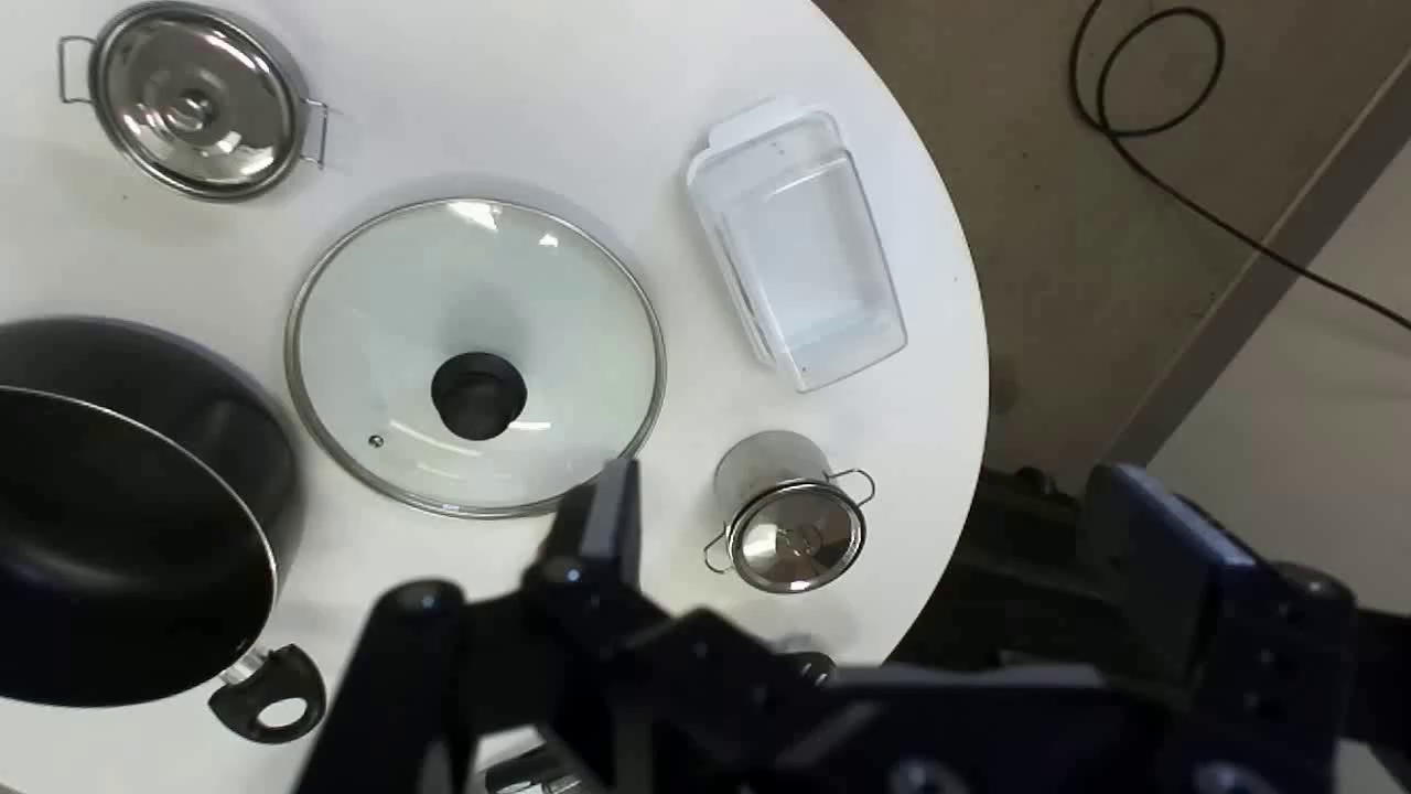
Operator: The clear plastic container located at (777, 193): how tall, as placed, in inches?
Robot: approximately 3.0 in
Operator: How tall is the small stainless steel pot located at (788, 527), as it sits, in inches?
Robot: approximately 3.2 in
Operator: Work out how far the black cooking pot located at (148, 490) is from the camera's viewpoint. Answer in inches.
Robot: approximately 21.3 in
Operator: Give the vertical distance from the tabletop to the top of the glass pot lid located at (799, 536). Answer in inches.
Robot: approximately 3.2 in
